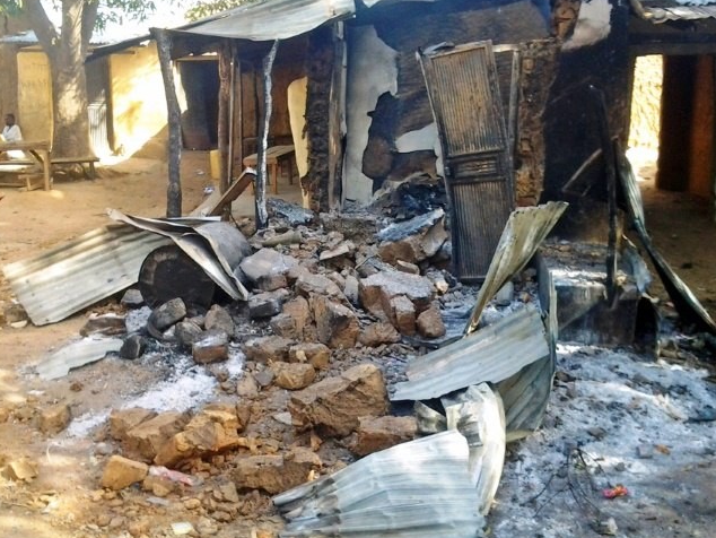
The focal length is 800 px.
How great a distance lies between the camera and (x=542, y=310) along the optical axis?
520 centimetres

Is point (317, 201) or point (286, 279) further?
point (317, 201)

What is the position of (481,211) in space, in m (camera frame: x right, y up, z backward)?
(1.06, 0.49, -6.94)

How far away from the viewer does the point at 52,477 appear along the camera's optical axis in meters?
4.02

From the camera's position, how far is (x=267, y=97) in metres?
8.42

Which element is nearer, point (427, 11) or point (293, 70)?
point (427, 11)

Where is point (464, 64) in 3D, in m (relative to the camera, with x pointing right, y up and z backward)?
(0.90, 1.72, -6.82)

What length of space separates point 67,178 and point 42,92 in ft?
11.8

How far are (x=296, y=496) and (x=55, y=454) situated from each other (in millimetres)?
1409

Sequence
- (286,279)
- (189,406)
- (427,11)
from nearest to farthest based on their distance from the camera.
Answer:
(189,406), (286,279), (427,11)

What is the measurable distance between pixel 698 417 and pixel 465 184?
2.94 metres

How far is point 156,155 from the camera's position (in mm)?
17137

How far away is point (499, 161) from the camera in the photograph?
6839mm

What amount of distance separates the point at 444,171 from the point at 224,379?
2.97m

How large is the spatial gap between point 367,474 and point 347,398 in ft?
2.21

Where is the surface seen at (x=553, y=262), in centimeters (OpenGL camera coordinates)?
(154, 5, -633)

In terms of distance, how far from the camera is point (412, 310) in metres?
5.50

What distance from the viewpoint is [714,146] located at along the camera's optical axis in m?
9.48

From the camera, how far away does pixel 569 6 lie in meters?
6.58

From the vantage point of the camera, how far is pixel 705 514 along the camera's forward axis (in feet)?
12.6

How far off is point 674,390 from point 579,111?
274cm

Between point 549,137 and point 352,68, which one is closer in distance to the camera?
point 549,137

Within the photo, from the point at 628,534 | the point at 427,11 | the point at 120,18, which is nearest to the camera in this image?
the point at 628,534
